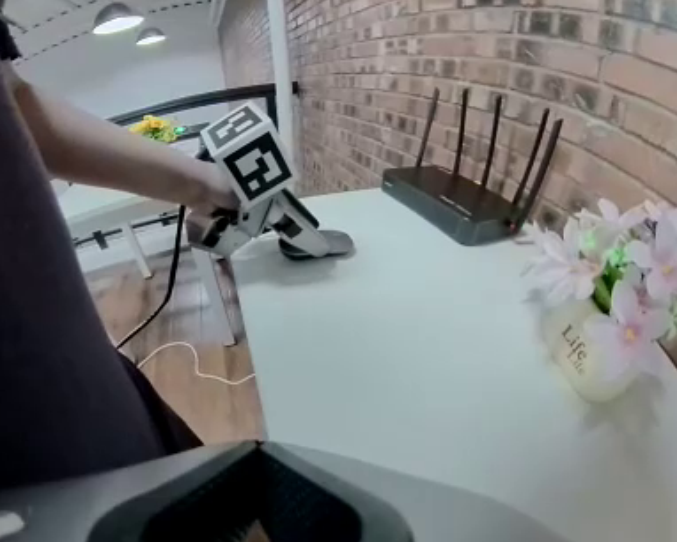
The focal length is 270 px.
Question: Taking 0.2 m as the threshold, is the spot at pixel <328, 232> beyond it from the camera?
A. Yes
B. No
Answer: A. Yes

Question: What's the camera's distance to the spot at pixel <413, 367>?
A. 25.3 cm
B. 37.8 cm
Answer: A. 25.3 cm

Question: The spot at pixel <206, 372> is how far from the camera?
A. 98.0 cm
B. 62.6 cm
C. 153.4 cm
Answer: A. 98.0 cm

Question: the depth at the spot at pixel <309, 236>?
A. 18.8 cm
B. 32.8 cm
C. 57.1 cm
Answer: B. 32.8 cm

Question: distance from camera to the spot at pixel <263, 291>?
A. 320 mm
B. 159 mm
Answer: A. 320 mm

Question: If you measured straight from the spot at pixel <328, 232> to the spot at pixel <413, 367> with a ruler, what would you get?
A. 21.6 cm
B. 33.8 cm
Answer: A. 21.6 cm

